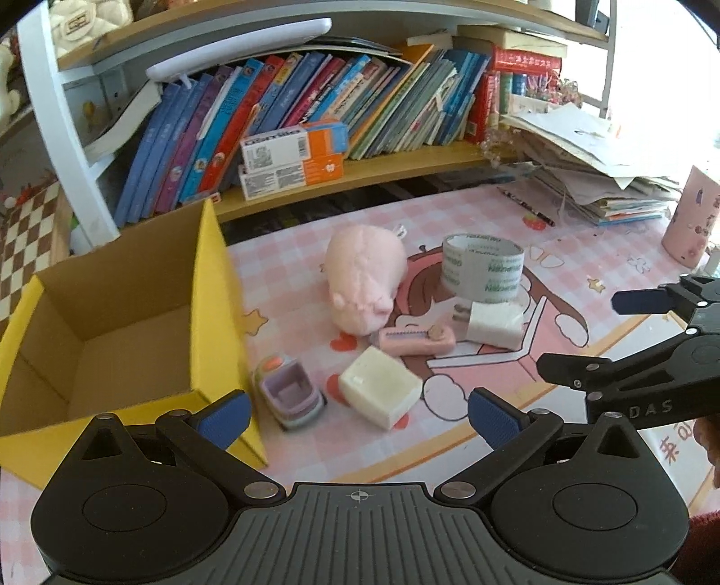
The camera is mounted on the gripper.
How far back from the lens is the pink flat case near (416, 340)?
28.3 cm

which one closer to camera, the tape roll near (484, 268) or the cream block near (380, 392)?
The cream block

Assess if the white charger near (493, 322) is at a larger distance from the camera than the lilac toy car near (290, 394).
Yes

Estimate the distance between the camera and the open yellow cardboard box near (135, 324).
33.3 cm

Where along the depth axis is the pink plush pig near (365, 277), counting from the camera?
27.1 cm

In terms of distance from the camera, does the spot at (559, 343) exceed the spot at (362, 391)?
Yes

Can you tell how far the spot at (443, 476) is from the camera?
21.4 cm

